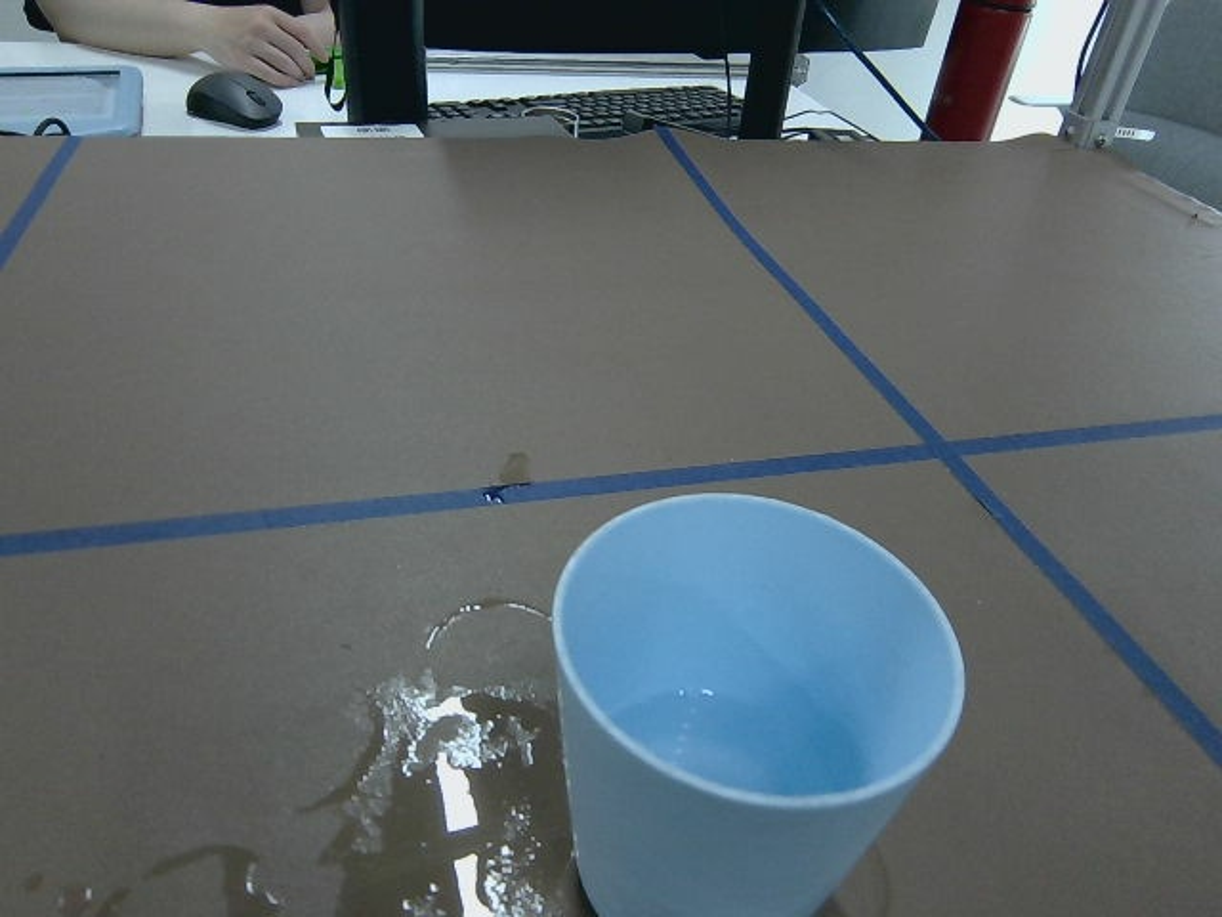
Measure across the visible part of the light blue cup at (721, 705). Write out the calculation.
Actual size ≈ 7.0 cm
Edge pixels: (560, 705), (961, 705)
Size in pixels = 961 − 560 = 401 px
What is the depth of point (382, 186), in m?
0.546
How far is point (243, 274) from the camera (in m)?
0.438
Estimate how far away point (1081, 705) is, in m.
0.266
